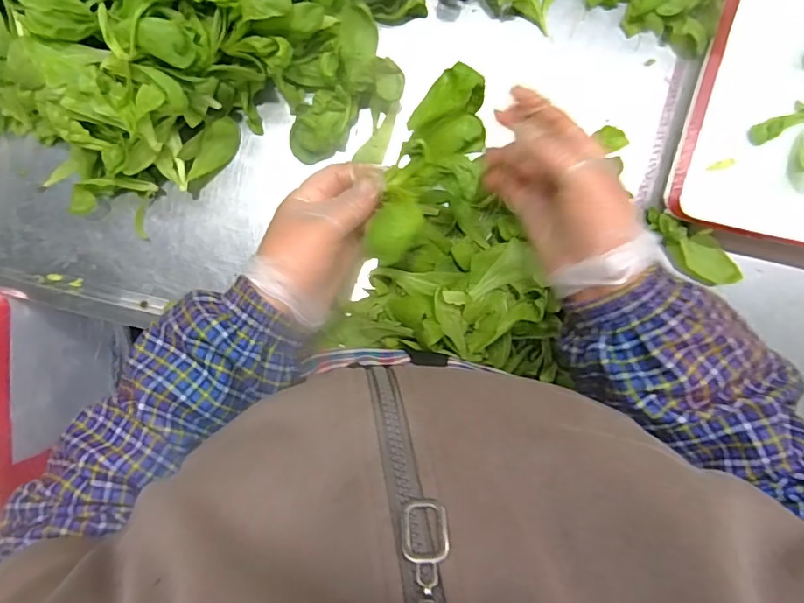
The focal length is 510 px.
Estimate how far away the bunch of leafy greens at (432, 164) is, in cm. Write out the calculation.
Opposite edges: (469, 66), (387, 265)
Physical size ≈ 13.8 cm
Apparent size = sqrt((469 - 387)^2 + (265 - 66)^2) = 215 px
Depth = focal length * physical size / apparent size = 510 * 13.8 / 215 = 32.7 cm
